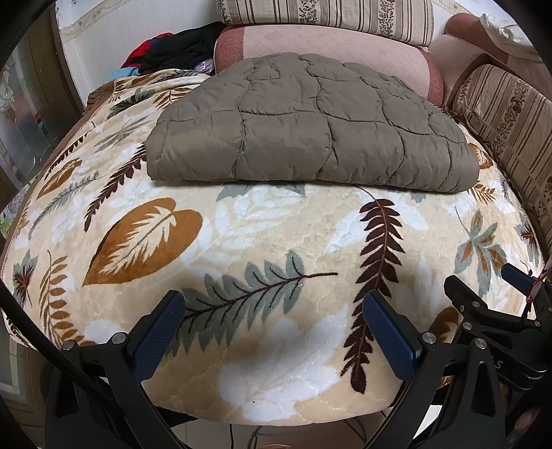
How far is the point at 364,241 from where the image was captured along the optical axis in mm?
221

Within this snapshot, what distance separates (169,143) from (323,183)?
20.3 cm

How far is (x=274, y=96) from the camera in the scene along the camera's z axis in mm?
225

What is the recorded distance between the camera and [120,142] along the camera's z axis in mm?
323

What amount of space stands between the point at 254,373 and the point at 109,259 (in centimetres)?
20.8

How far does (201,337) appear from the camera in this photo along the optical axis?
166 mm

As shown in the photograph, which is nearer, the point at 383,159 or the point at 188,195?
the point at 383,159

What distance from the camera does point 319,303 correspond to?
0.184m

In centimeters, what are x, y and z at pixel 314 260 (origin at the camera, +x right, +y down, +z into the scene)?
(4.0, 2.9, 20.8)

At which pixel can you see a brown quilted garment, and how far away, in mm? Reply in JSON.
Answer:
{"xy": [304, 124], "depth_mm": 214}

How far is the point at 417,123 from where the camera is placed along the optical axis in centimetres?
22.9

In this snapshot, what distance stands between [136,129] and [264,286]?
1.475 ft

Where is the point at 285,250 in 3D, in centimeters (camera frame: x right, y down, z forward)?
(1.1, 2.0, 21.4)

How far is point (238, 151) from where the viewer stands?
0.722 feet

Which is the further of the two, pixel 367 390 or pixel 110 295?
pixel 110 295

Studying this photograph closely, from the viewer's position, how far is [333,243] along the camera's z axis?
0.718ft

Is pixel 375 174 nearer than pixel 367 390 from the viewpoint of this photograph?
No

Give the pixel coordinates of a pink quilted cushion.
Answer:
(328, 45)

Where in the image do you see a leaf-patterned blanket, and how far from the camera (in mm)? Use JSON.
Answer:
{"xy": [276, 242], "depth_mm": 220}

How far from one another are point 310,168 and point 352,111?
9.5cm
